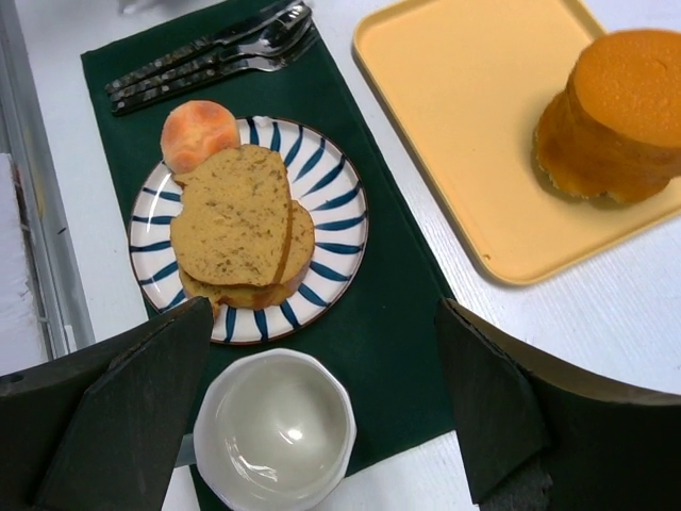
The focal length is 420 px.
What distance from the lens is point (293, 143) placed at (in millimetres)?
374

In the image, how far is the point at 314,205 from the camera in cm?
35.9

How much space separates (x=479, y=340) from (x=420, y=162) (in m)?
0.283

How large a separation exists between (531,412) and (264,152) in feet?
0.929

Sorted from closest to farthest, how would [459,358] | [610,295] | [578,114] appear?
[459,358]
[578,114]
[610,295]

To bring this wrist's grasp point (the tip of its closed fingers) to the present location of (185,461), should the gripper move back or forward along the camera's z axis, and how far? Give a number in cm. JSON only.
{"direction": "forward", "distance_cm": 8.0}

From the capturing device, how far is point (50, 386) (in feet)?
0.218

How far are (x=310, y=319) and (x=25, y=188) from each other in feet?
1.039

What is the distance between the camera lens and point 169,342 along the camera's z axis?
10.8 centimetres

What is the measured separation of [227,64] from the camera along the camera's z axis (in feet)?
1.323

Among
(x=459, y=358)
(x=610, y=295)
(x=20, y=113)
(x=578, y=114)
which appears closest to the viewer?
(x=459, y=358)

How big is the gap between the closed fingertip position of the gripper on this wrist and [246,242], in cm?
16.7

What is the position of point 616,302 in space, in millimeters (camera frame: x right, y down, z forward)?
(221, 33, 330)

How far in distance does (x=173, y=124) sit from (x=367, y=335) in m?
0.233

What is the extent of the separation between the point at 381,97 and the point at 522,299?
224 millimetres

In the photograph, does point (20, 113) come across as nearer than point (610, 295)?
No

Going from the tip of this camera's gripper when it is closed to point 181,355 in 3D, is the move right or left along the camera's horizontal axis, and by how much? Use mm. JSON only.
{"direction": "left", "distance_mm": 38}

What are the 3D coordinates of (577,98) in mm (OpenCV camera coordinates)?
(166, -115, 290)

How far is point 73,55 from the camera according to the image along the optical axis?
438 millimetres

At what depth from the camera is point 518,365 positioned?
3.53 inches

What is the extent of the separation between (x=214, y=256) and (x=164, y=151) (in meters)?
0.115

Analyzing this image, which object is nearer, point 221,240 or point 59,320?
point 221,240

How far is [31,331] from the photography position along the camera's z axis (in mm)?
352

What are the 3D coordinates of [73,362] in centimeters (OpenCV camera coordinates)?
(-5.4, 2.0, 8.4)

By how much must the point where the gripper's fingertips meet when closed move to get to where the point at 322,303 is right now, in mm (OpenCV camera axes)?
(-8, 17, 180)

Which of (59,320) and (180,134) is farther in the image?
(59,320)

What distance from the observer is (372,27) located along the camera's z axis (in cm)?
42.1
